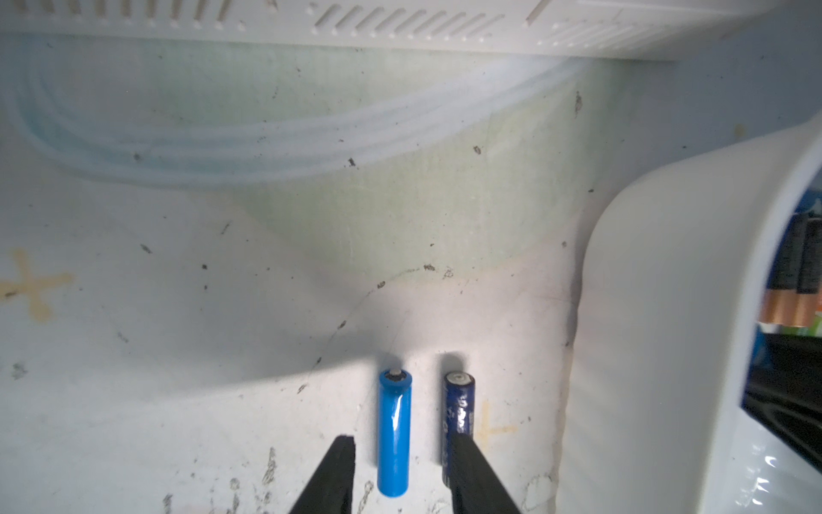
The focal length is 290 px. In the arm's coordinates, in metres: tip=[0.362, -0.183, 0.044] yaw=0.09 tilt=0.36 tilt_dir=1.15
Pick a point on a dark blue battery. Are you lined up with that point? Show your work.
Dark blue battery: at (458, 409)
Spot straight below the gripper: (394, 400)
Error right in the image ≈ 0.027 m
Error up in the image ≈ -0.006 m
Image right, in the arm's axes = (cos(yaw), sin(yaw)) = (cos(0.09), sin(0.09)) = (0.996, 0.090)
Image up, in the arm's axes = (-sin(yaw), cos(yaw)) = (-0.090, 0.996)
Move = error right * image right + error up * image up = 0.027 * (0.996, 0.090) + (-0.006) * (-0.090, 0.996) = (0.027, -0.004) m
Goal = tip + move = (0.362, -0.183) + (0.027, -0.004) = (0.389, -0.187) m
Distance to move = sqrt(0.027^2 + (-0.004)^2) = 0.027 m
Lined up (within 0.02 m)? 0.027 >= 0.02, so no
